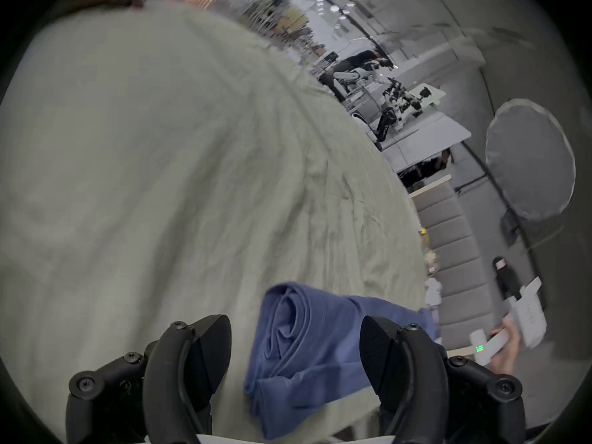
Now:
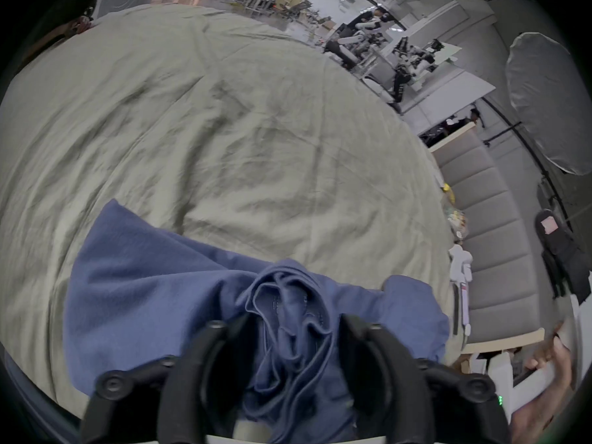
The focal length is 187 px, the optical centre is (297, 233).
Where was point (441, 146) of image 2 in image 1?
[419, 193]
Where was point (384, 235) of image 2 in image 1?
[400, 279]
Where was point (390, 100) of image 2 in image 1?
[375, 140]
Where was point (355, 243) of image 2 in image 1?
[393, 286]
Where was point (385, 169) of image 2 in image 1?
[395, 230]
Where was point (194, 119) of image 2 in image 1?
[337, 209]
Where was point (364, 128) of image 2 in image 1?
[383, 196]
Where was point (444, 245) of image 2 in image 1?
[423, 279]
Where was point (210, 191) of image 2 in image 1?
[356, 265]
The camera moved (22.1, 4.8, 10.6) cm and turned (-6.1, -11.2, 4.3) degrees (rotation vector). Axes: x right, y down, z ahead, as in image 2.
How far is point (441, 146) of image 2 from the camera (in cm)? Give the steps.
Match in image 1: (419, 193)
Lens distortion: too large to triangulate
Depth by eye ≈ 86.4 cm
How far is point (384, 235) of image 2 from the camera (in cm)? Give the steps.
Match in image 1: (400, 279)
Lens distortion: too large to triangulate
Depth by eye ≈ 27.7 cm
